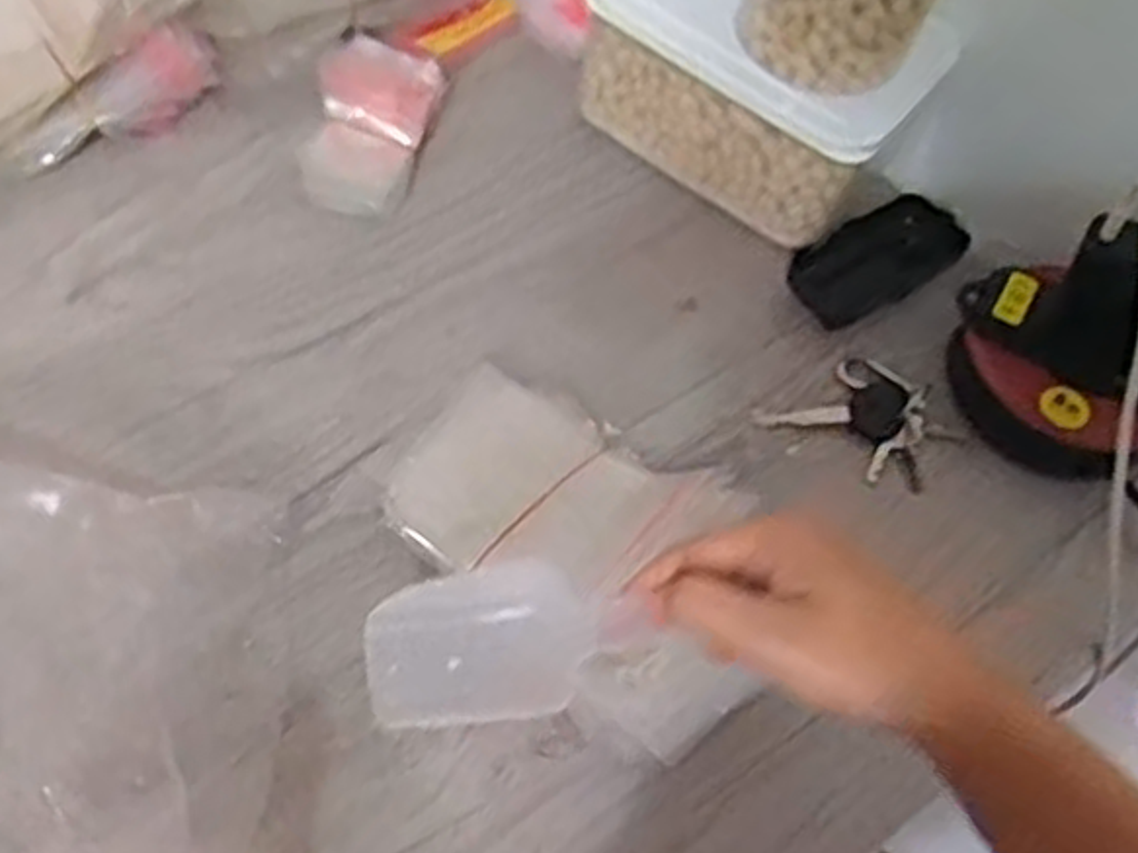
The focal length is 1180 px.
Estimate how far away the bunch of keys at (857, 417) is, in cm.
63.8
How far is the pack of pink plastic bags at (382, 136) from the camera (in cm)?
67.9
